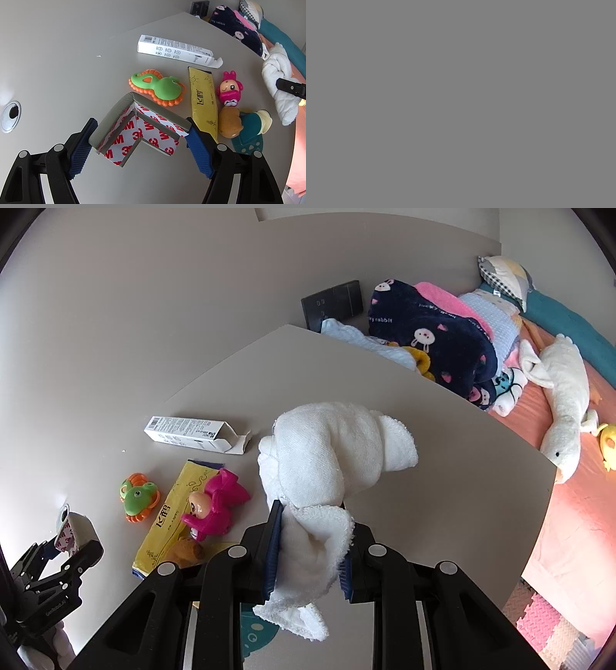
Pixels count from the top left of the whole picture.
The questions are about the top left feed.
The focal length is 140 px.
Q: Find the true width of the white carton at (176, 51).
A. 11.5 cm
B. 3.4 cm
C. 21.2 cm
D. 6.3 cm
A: B
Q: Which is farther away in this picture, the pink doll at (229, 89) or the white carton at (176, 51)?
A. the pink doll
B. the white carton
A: B
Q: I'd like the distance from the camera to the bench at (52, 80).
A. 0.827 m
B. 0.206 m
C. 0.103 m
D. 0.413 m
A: B
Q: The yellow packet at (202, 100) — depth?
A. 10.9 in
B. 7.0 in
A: B
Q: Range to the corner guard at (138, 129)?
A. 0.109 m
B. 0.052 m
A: A
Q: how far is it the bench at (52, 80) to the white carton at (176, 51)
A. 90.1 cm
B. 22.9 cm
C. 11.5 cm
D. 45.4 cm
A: B
